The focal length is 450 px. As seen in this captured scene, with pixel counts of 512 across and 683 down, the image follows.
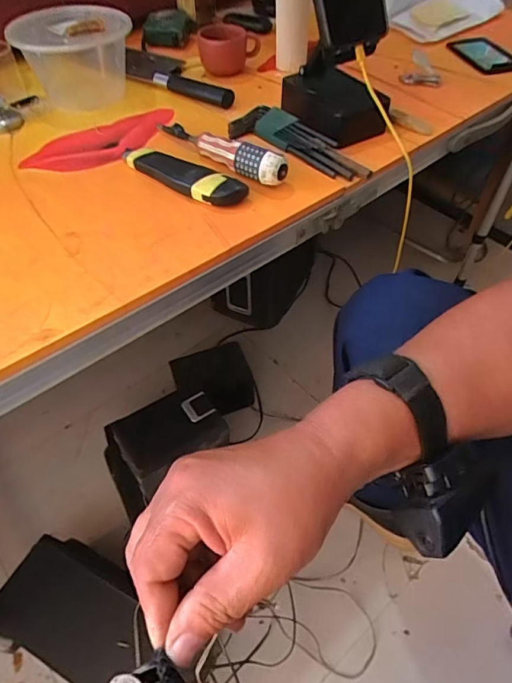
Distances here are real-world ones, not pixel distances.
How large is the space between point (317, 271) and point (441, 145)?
576mm

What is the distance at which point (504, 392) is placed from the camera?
0.27 metres

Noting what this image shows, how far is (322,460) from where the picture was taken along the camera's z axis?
231mm

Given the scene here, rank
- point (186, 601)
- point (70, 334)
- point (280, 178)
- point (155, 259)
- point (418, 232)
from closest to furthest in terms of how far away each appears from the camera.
1. point (186, 601)
2. point (70, 334)
3. point (155, 259)
4. point (280, 178)
5. point (418, 232)

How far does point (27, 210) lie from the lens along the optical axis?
43.5cm

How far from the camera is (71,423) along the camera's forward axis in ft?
2.93

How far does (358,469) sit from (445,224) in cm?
115.7

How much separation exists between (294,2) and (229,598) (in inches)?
27.33

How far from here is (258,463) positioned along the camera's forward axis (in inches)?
8.93

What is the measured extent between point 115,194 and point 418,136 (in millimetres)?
348

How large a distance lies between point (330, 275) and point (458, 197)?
33.1cm

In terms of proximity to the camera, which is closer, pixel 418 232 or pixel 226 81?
pixel 226 81

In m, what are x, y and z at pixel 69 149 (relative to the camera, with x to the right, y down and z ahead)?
(-0.207, -0.213, 0.503)

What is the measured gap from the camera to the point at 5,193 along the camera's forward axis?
45.0 centimetres

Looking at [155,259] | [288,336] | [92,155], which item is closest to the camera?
[155,259]

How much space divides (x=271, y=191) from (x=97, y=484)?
2.112 feet

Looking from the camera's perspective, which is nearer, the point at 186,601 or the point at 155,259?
the point at 186,601

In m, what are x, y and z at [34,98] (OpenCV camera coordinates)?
(-0.280, -0.306, 0.573)

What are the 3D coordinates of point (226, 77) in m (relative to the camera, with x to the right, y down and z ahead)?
(-0.041, -0.370, 0.638)

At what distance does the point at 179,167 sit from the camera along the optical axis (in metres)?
0.46

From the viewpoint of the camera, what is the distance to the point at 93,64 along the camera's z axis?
0.62 m

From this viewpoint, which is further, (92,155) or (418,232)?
(418,232)

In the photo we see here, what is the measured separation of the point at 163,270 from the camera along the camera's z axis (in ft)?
1.26
